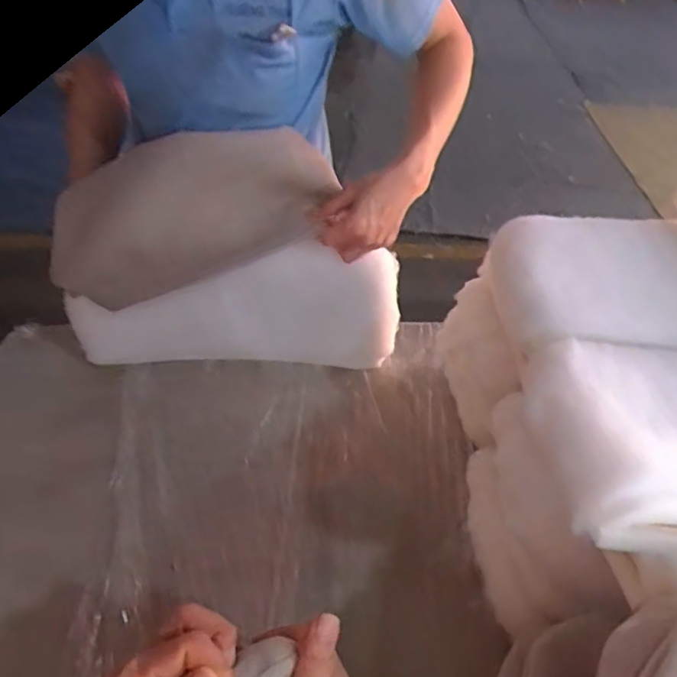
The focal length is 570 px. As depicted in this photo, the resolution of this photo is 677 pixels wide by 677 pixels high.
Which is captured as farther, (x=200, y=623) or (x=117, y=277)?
(x=117, y=277)

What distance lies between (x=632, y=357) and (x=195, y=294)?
1.711 feet

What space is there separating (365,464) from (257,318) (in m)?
0.25

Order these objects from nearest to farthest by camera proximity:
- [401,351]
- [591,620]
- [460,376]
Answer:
1. [591,620]
2. [460,376]
3. [401,351]

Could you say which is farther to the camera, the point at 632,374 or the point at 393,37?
the point at 393,37

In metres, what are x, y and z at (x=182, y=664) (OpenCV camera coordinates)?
(-0.095, 0.199, 0.346)

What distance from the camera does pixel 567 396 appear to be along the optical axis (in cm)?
46.2

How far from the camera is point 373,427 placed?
2.618 feet

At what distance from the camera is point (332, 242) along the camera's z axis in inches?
27.82

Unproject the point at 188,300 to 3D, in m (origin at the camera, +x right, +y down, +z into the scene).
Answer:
(-0.202, -0.051, 0.762)

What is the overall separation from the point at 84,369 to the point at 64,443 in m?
0.16

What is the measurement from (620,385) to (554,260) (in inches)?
7.88

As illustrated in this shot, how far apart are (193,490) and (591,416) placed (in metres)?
0.50

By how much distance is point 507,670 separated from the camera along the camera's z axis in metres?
0.48

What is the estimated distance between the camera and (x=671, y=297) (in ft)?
1.98

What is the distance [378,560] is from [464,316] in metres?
0.32

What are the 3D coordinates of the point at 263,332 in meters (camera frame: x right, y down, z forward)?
(-0.108, -0.009, 0.818)

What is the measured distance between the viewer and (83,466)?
726 millimetres

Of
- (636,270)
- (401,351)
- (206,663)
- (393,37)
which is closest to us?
(206,663)

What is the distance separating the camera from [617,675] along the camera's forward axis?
14.17 inches

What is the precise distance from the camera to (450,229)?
9.487ft

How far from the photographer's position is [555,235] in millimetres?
658

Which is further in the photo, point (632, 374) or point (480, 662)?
point (480, 662)
